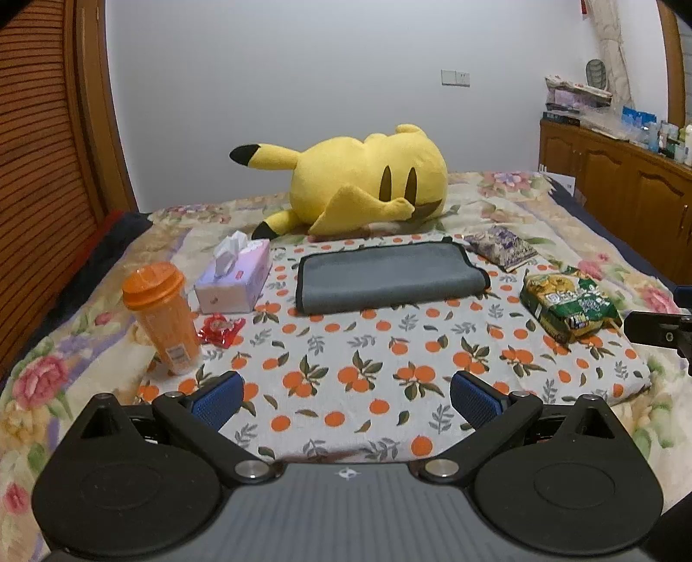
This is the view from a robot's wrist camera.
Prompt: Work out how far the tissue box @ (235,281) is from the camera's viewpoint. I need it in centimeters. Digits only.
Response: 46.8

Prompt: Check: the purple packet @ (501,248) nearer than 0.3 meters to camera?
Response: no

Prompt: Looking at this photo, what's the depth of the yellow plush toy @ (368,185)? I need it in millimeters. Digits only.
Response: 713

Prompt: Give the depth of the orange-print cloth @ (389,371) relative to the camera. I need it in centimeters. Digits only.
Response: 37.8

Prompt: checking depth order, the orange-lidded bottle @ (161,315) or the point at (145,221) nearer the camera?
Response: orange-lidded bottle @ (161,315)

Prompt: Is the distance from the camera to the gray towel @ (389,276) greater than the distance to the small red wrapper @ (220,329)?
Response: yes

